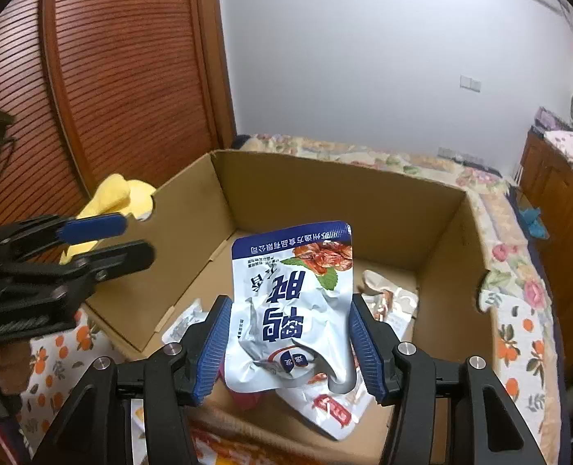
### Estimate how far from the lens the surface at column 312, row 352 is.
9.4 centimetres.

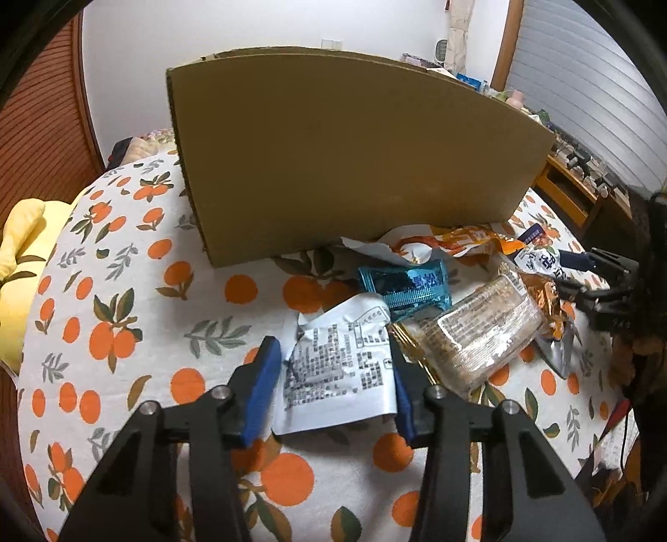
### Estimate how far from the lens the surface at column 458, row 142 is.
13.2 centimetres.

